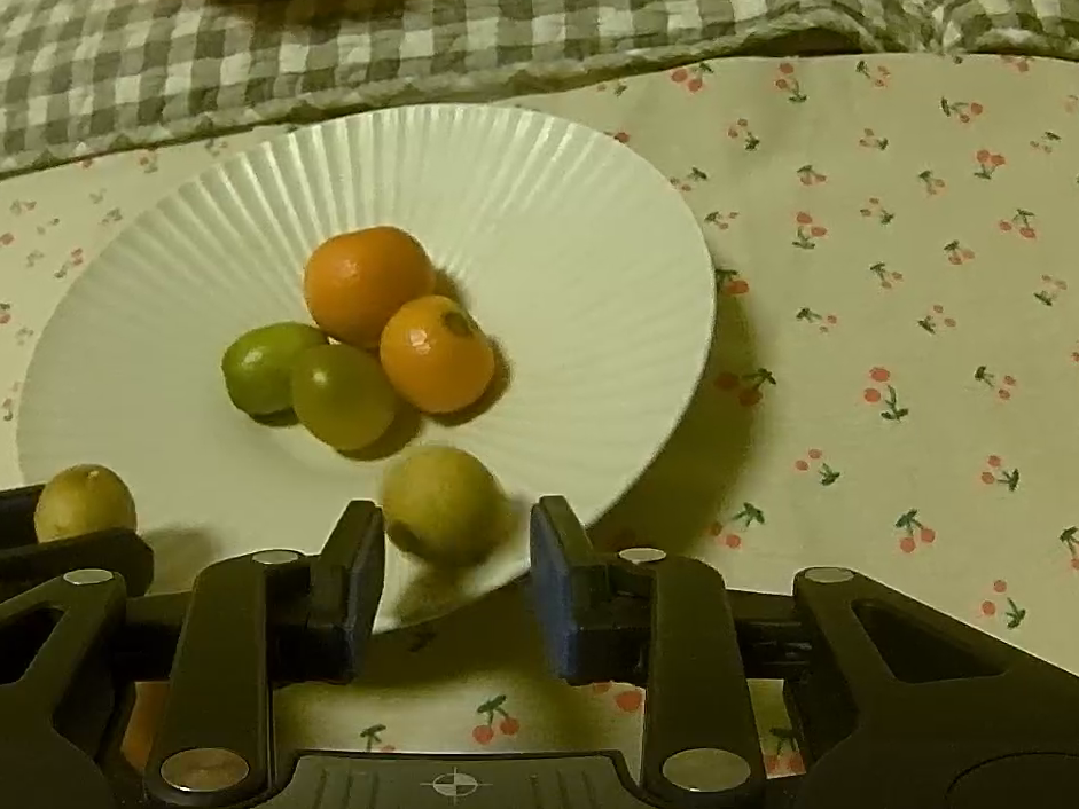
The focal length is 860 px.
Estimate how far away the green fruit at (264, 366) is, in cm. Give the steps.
Real size ≈ 3.1 cm
Edge pixels: (241, 409), (289, 322)
Size in pixels = √((289 − 241)² + (409 − 322)²) = 99 px
Distance from the camera = focal length × real size / size in pixels = 860 × 3.1 / 99 = 26.9 cm
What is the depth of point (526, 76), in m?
0.363
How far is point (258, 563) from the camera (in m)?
0.094
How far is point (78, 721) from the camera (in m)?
0.066
